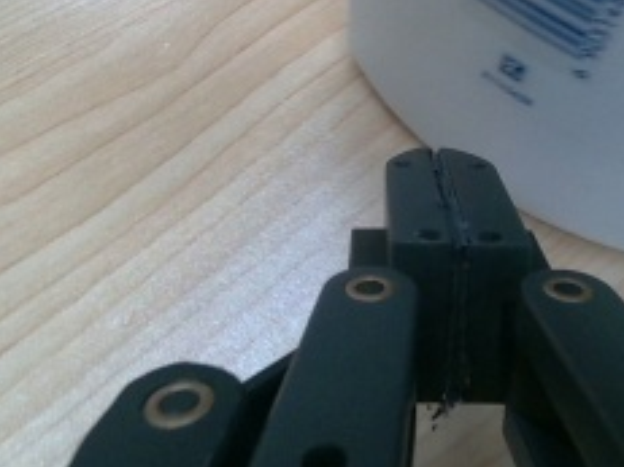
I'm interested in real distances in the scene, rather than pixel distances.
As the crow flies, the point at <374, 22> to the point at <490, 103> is 3.0 centimetres.
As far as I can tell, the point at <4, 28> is 15.6 centimetres from the camera.
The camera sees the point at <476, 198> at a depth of 8.9 centimetres.
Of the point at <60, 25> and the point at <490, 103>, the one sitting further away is the point at <60, 25>.
